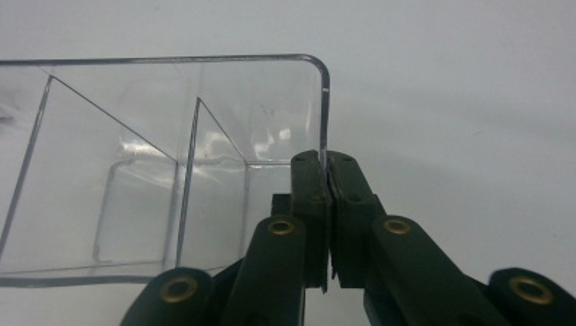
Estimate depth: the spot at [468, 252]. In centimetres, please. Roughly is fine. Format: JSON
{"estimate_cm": 16}
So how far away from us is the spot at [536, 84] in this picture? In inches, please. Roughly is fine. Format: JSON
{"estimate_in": 7}
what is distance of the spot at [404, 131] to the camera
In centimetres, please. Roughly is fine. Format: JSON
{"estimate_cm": 18}
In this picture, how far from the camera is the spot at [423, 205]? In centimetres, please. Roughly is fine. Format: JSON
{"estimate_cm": 17}
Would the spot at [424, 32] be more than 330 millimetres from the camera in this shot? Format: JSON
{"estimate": false}
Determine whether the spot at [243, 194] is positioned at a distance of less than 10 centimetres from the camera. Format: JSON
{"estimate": false}
